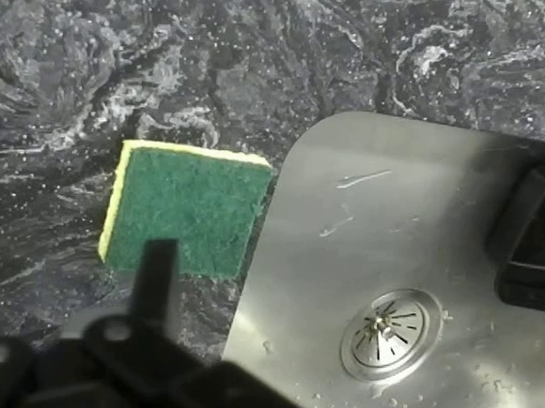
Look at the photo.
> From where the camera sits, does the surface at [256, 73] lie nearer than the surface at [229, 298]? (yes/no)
Yes
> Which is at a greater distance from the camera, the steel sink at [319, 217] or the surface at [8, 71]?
The steel sink at [319, 217]
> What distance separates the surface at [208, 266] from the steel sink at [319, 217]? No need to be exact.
~24 cm
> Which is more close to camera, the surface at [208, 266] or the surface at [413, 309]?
The surface at [208, 266]
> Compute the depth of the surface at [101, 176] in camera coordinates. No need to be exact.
~36 cm
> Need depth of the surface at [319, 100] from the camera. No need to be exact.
~38 cm
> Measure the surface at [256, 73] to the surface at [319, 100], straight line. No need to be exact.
~4 cm
